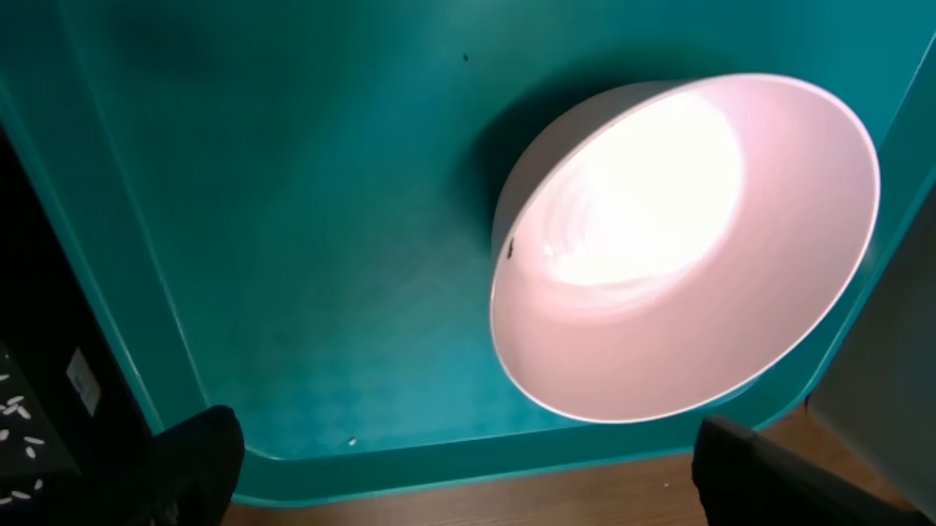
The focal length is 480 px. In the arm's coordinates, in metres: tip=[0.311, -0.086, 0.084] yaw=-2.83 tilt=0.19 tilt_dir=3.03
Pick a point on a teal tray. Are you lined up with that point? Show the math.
Teal tray: at (271, 143)
Where the gripper would land: (425, 232)
Gap right in the picture ≈ -0.047 m
Gap up in the picture ≈ 0.035 m
Picture right, in the arm's axes = (cos(yaw), sin(yaw)) = (cos(-2.83), sin(-2.83)) = (-0.952, -0.307)
Picture up, in the arm's axes = (-sin(yaw), cos(yaw)) = (0.307, -0.952)
Move = gap right * picture right + gap up * picture up = -0.047 * (-0.952, -0.307) + 0.035 * (0.307, -0.952) = (0.055, -0.019) m
Target = tip + move = (0.311, -0.086) + (0.055, -0.019) = (0.366, -0.105) m
Distance to move = sqrt(0.055^2 + (-0.019)^2) = 0.058 m
Lined up (within 0.02 m)? 0.058 >= 0.02, so no
